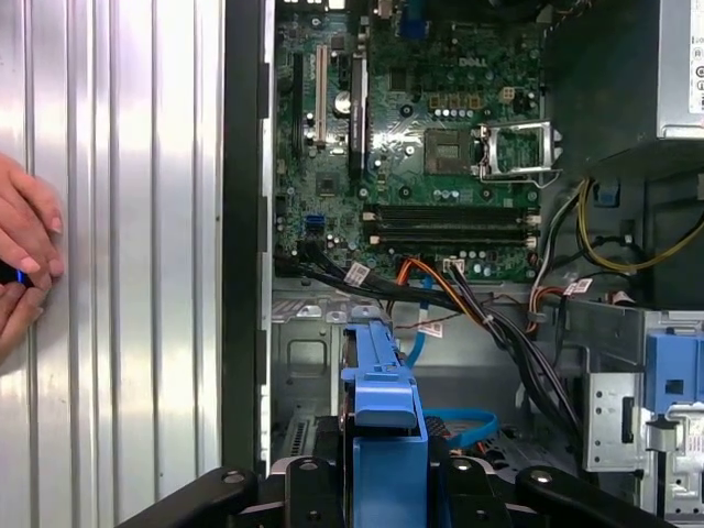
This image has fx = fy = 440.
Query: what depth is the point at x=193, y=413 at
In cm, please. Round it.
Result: 42
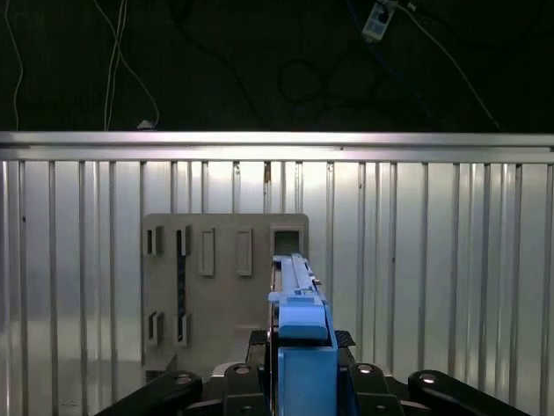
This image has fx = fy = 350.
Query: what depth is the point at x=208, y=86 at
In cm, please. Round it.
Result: 129
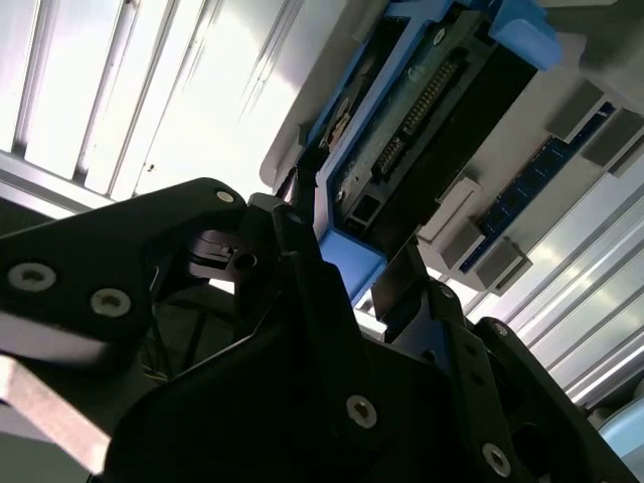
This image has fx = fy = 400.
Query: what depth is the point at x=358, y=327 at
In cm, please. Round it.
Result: 8
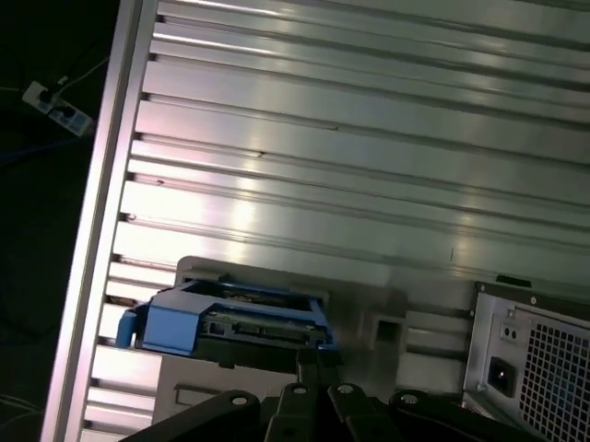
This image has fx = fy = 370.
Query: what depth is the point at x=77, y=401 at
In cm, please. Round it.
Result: 34
